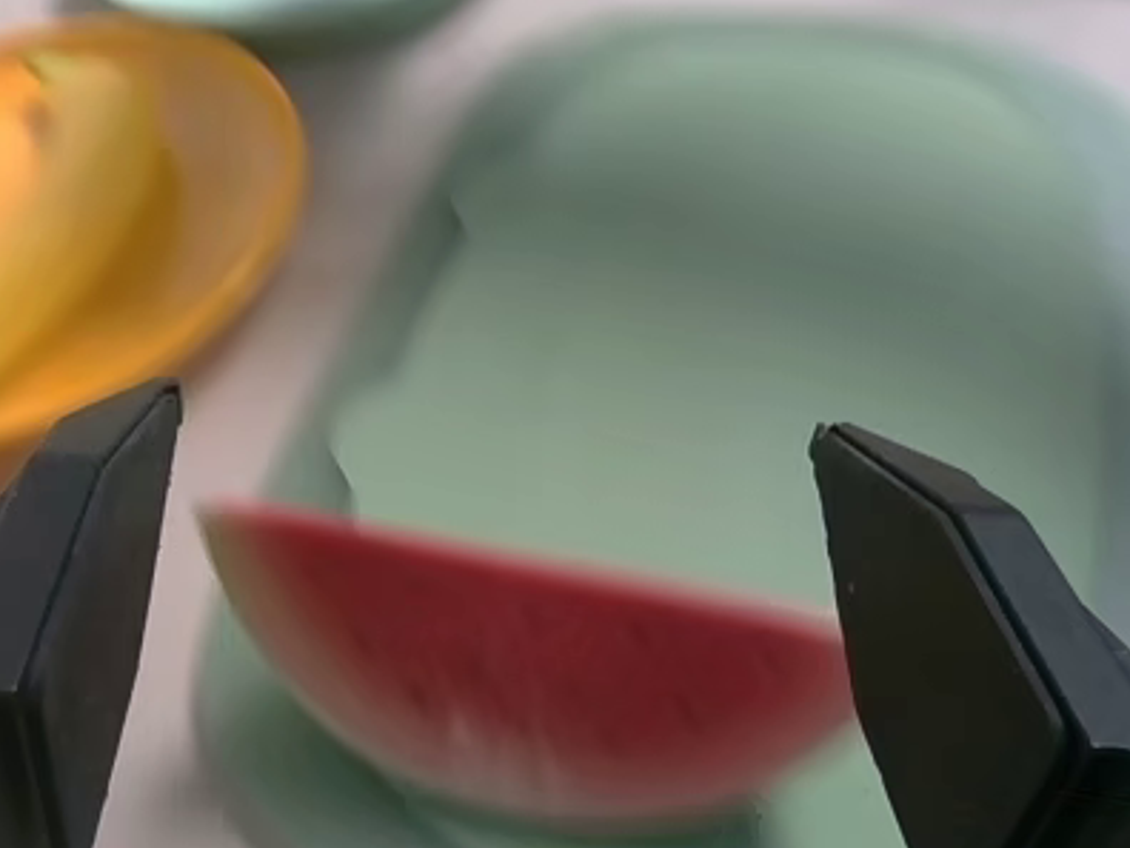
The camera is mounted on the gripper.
<question>To nest the banana onto the watermelon, which horizontal direction must the banana move as the camera sees it: left or right? Format: JSON</question>
<answer>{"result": "right"}</answer>
<question>Tapping the banana on its left side as the camera sees it: will that move the banana away from the watermelon? Format: JSON</question>
<answer>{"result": "no"}</answer>
<question>Suppose a cable pulls the watermelon and the banana toward the lens at the same speed. Does the banana arrive first? Format: JSON</question>
<answer>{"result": "no"}</answer>
<question>If objects were handed over in order from the top of the image to the bottom, which of the watermelon or the banana would be handed over first? Format: JSON</question>
<answer>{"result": "the banana"}</answer>
<question>Scanning the photo from top to bottom, do you reach the banana after the watermelon? Format: JSON</question>
<answer>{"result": "no"}</answer>
